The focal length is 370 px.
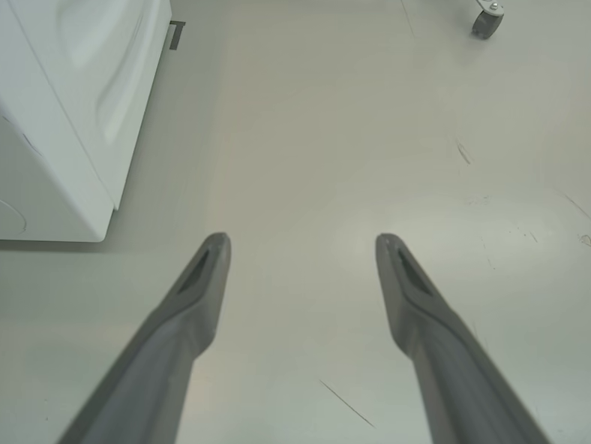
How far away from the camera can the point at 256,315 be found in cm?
37.3

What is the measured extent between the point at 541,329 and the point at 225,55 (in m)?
0.579

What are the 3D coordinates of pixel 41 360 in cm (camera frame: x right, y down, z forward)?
(-23.4, 12.7, 32.3)

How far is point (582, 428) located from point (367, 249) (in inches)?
10.99

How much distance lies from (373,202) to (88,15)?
1.163 ft

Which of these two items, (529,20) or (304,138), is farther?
(529,20)

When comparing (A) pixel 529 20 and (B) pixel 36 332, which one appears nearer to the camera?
(B) pixel 36 332

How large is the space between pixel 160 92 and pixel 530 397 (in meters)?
0.590

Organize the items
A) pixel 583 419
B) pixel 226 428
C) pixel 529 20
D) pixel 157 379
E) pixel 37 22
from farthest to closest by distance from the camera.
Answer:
1. pixel 529 20
2. pixel 583 419
3. pixel 226 428
4. pixel 37 22
5. pixel 157 379

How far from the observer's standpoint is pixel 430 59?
660mm

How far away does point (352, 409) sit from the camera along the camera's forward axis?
0.336m

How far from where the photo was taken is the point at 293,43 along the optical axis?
0.633 metres

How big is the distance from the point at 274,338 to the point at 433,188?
0.965 ft

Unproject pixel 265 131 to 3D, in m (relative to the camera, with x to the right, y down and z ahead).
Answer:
(-0.043, -0.125, 0.515)

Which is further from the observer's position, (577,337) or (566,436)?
(577,337)

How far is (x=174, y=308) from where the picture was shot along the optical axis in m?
0.082

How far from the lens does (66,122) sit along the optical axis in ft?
0.935

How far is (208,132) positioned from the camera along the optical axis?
50.1cm

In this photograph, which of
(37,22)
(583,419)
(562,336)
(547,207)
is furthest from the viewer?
(547,207)

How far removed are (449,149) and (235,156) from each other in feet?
1.016

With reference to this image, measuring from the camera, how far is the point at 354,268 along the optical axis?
41.6 centimetres

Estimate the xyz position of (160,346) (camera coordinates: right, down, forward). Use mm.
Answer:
(-27, 25, 71)

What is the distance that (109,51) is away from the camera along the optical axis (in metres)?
0.366
